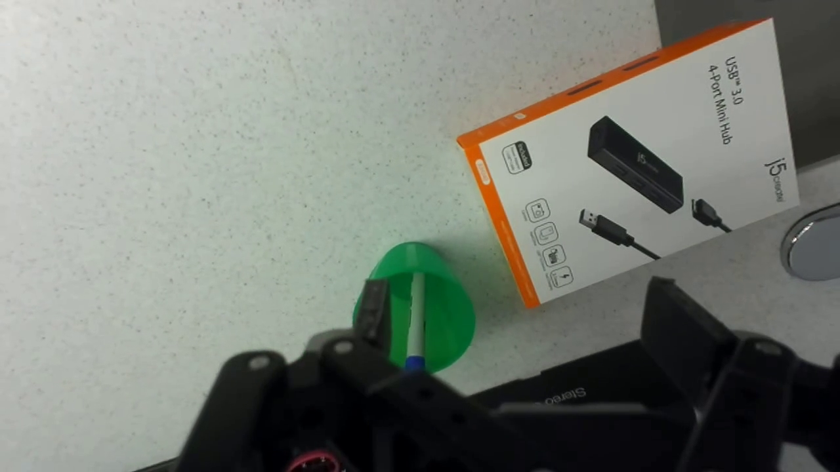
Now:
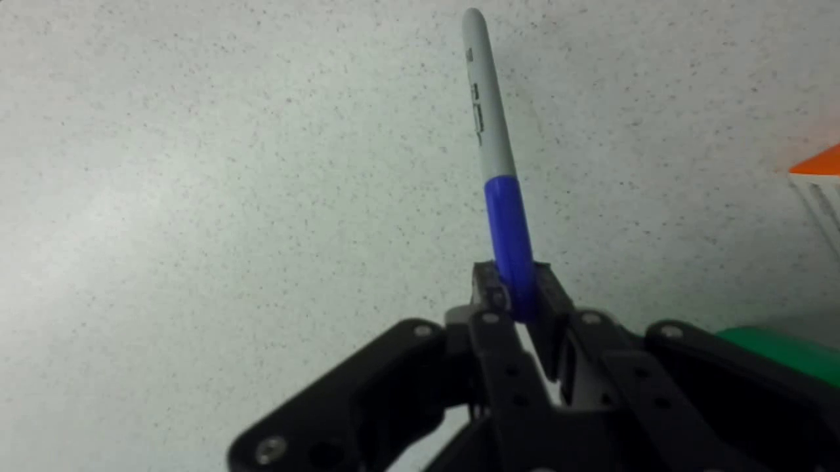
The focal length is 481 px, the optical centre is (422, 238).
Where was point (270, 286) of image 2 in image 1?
[66, 178]
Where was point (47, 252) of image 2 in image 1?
out of view
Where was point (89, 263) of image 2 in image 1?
out of view
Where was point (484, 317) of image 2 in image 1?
on the gripper
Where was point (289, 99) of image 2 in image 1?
[79, 18]
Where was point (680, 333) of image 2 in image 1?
on the gripper
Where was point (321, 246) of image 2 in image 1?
[113, 150]
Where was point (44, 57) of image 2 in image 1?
out of view
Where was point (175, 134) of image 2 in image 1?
out of view
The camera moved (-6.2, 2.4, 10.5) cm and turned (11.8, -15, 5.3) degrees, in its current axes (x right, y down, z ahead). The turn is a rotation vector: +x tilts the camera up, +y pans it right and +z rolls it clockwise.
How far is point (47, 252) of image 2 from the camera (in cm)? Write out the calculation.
Match in image 1: out of view, so can't triangulate
Depth ≈ 31.4 cm
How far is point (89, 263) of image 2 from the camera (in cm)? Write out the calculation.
Match in image 1: out of view, so can't triangulate
Depth ≈ 30.9 cm
